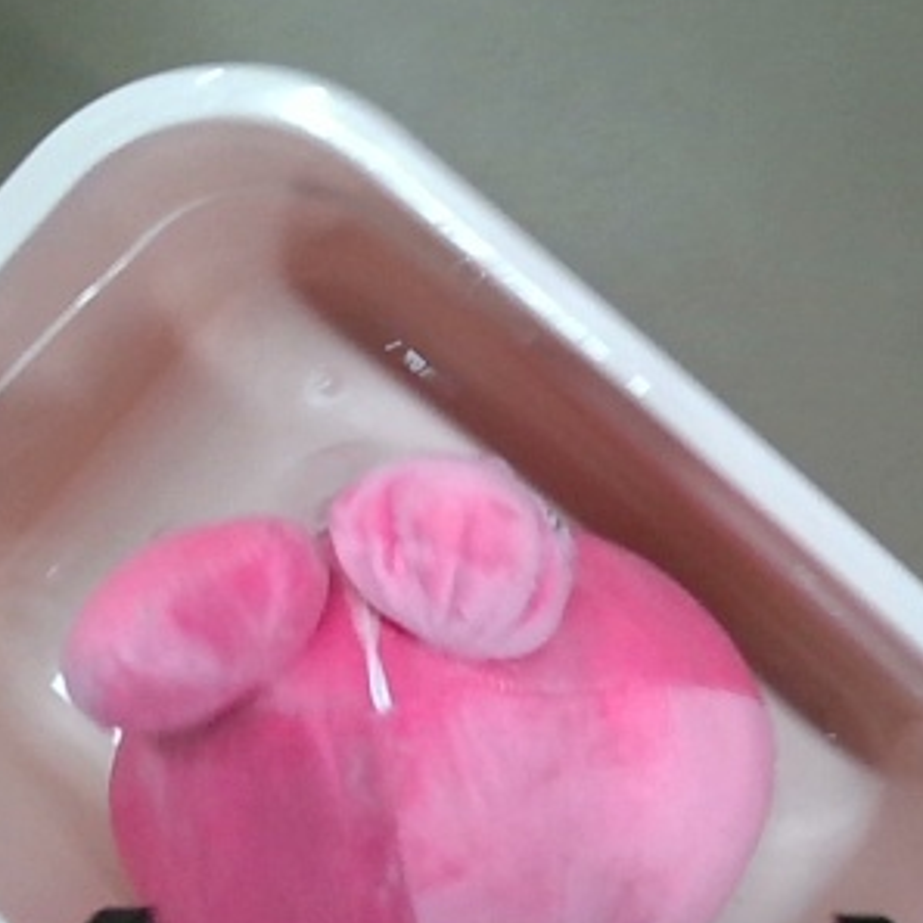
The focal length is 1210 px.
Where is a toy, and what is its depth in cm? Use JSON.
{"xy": [445, 759], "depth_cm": 30.8}
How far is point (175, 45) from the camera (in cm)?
41.0
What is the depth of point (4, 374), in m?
0.322
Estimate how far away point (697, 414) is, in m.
0.289
